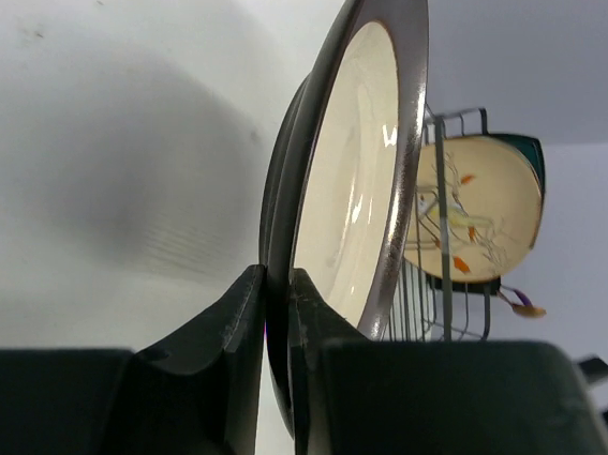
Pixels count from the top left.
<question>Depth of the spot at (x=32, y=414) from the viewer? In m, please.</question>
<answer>The depth is 0.030 m.</answer>
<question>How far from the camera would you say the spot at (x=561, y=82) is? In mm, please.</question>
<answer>Looks like 692 mm.</answer>
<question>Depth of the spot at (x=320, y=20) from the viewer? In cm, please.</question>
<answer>It's roughly 47.2 cm from the lens.</answer>
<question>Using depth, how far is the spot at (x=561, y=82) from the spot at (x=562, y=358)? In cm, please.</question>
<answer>My estimate is 80.9 cm.</answer>
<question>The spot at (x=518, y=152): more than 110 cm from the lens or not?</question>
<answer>No.</answer>
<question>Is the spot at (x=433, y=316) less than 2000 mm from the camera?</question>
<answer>Yes.</answer>
